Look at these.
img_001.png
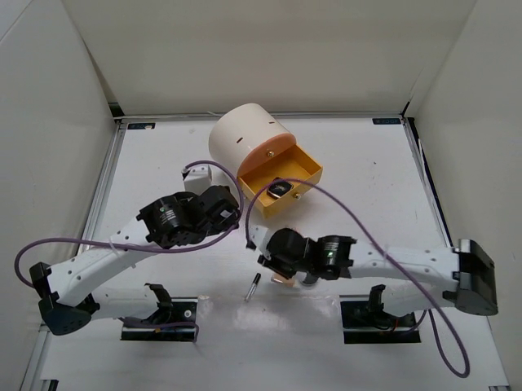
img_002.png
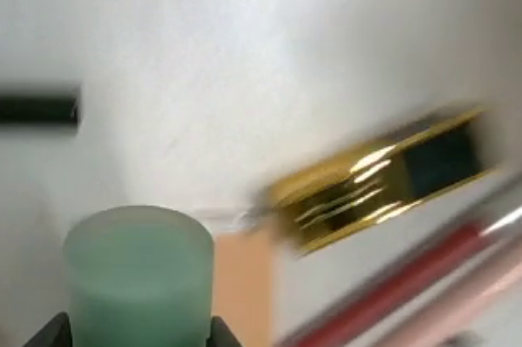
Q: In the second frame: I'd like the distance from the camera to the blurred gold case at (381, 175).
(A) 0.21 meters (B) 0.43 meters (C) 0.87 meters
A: A
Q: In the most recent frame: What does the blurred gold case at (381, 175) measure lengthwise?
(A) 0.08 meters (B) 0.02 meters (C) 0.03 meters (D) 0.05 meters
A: A
